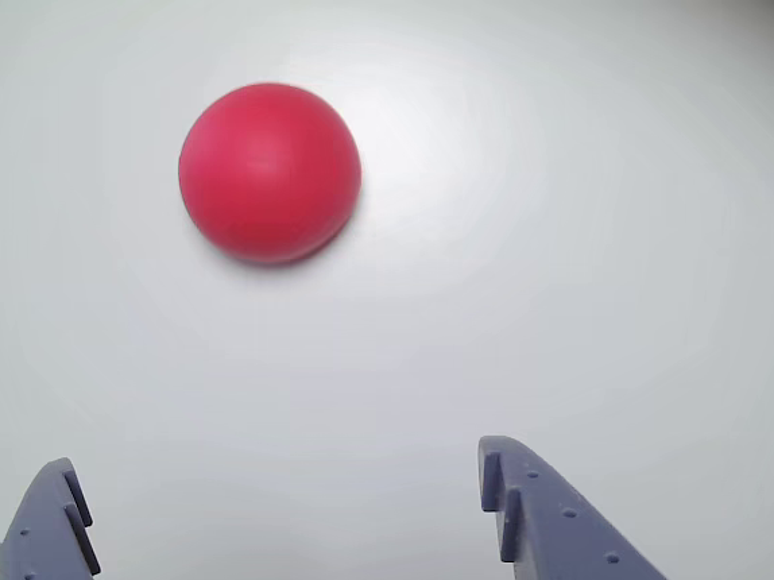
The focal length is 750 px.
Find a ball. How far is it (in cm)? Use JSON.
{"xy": [270, 170], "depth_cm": 21.0}
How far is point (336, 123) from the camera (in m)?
0.228
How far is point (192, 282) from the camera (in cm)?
27.4
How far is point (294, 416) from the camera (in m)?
0.275
